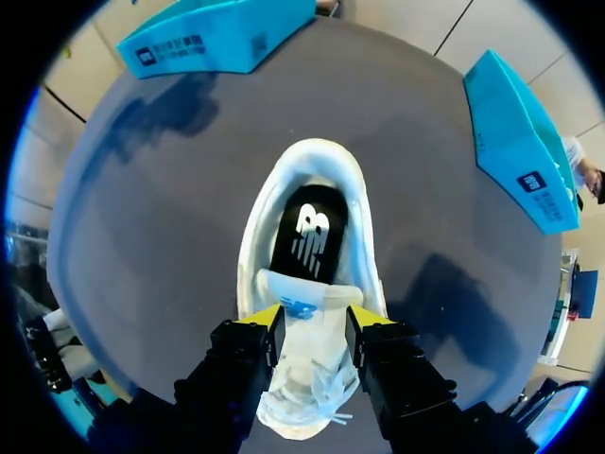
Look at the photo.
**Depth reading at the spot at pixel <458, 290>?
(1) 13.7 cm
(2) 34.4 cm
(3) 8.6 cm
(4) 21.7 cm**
4

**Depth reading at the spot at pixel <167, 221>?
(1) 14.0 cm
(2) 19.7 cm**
2

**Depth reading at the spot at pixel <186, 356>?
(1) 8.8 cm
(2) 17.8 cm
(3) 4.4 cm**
2

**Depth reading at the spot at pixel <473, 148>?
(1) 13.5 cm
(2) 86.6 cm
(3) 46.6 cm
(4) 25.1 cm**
4

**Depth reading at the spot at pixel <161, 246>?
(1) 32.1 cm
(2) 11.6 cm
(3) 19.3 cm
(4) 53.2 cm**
3

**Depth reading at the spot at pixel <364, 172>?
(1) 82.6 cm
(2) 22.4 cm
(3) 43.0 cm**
2

